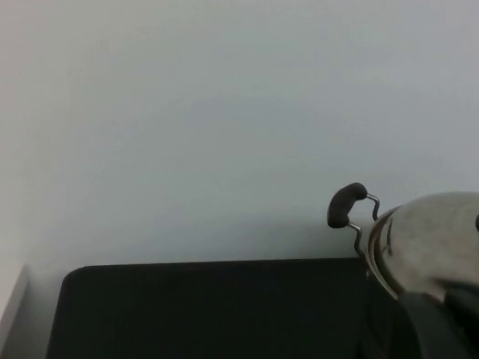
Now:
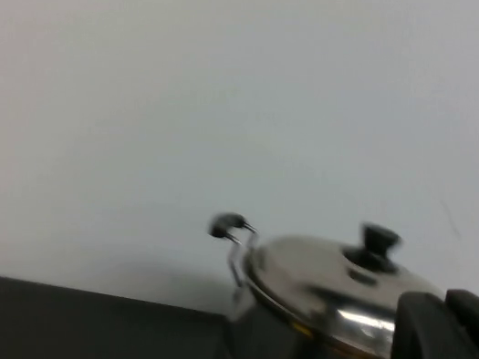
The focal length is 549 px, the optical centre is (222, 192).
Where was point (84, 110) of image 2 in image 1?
[186, 106]
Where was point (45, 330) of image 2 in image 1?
[202, 317]
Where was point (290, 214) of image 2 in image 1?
[419, 150]
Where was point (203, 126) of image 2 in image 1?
[307, 88]
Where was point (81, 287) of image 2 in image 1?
[226, 255]
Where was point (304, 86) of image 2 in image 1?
[413, 15]
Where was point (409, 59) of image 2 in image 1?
out of view
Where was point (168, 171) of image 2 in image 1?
[280, 140]
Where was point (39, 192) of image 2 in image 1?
[167, 187]
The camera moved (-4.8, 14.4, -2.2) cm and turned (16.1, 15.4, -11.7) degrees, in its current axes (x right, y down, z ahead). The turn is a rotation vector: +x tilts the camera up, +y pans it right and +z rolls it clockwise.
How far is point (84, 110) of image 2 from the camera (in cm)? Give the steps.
Same point in image 1: (186, 106)
Lens distortion: small
Without the rotation = (186, 106) rotated by (-16.1, -15.4, 11.7) degrees = (35, 239)
Parallax in y = 239 - 110 = 129 px
Pixels from centre = 239 - 192 = 47 px
Depth = (focal length · move down - pixels from centre · move ahead) / parallax = (549 · 14.4 - 47 · (-2.2)) / 129 = (7905.6 - (-103.4)) / 129 = 8009 / 129 = 62.1 cm
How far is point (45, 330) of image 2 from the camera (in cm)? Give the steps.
Same point in image 1: (202, 317)
Lens distortion: small
Without the rotation = (202, 317) rotated by (-16.1, -15.4, 11.7) degrees = (-10, 483)
Parallax in y = 483 - 330 = 153 px
Pixels from centre = 483 - 192 = 291 px
Depth = (focal length · move down - pixels from centre · move ahead) / parallax = (549 · 14.4 - 291 · (-2.2)) / 153 = (7905.6 - (-640.2)) / 153 = 8545.8 / 153 = 55.9 cm
